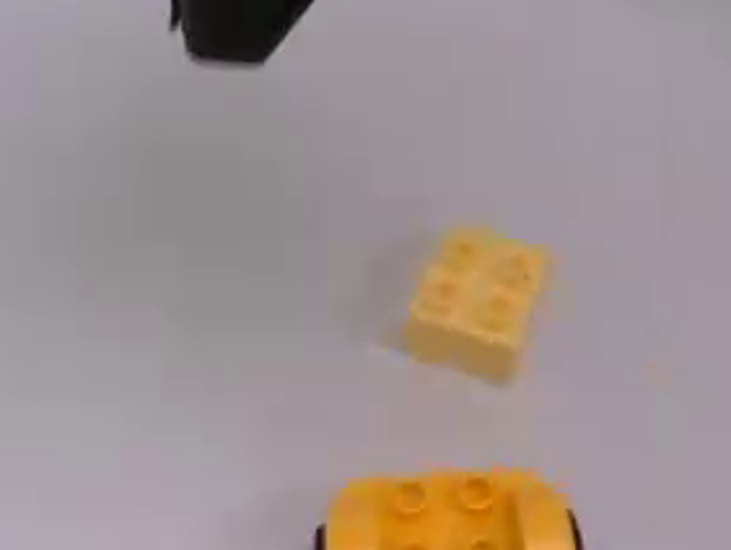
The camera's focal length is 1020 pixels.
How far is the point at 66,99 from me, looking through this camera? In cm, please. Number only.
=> 36.1
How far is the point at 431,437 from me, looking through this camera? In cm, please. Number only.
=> 27.6
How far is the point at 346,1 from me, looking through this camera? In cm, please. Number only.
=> 39.6
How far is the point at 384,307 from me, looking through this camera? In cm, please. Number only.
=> 30.3
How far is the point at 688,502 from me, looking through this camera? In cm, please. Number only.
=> 26.2
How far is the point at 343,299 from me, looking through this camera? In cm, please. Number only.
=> 30.5
